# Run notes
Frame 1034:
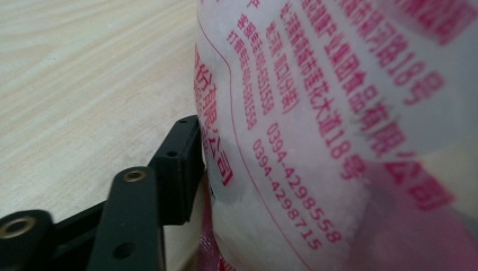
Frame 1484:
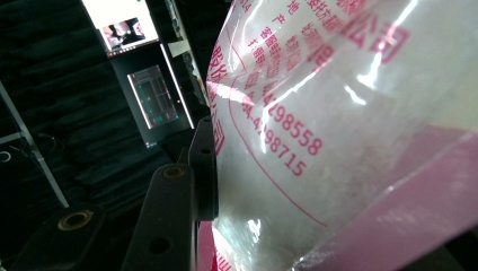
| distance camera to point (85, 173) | 232cm |
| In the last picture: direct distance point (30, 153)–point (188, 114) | 157cm |
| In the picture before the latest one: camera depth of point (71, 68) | 13cm |
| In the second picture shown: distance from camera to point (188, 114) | 182cm |
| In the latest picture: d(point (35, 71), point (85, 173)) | 98cm |
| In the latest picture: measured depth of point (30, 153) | 216cm |
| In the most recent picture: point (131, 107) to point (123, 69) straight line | 27cm |
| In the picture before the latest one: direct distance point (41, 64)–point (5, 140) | 5cm |
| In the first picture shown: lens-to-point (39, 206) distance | 10cm |
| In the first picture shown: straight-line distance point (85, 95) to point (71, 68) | 2cm |
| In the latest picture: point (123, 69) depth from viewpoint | 170cm |
